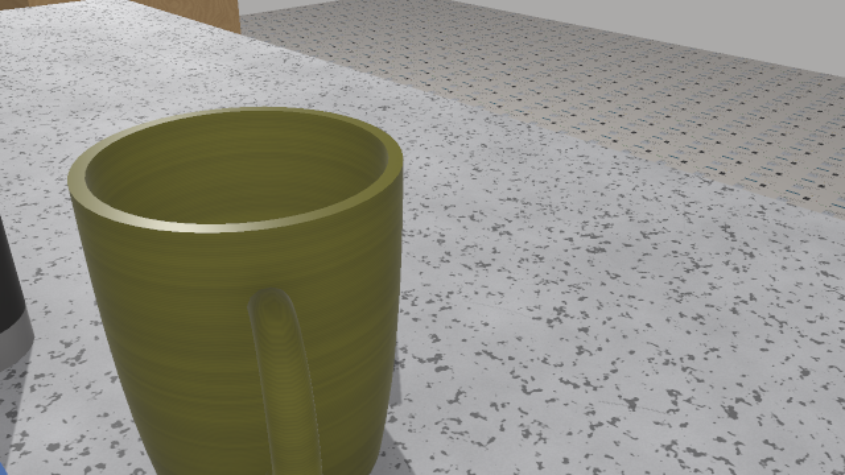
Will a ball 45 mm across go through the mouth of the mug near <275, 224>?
yes
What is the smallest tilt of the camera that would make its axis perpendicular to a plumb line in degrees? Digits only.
28
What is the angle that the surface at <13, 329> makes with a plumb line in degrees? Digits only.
1
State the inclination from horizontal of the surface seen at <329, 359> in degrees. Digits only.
88
